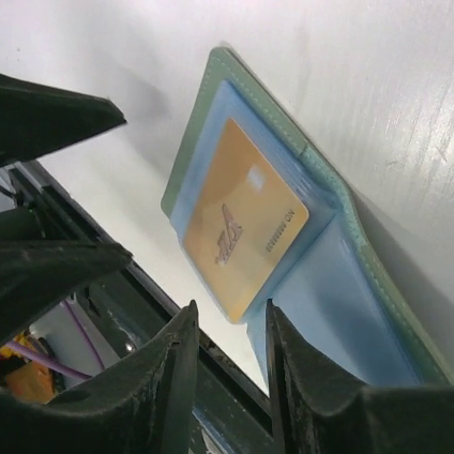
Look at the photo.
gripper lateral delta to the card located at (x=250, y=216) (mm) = right by 7
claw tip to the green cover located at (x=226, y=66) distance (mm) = 98
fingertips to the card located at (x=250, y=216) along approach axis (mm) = 45
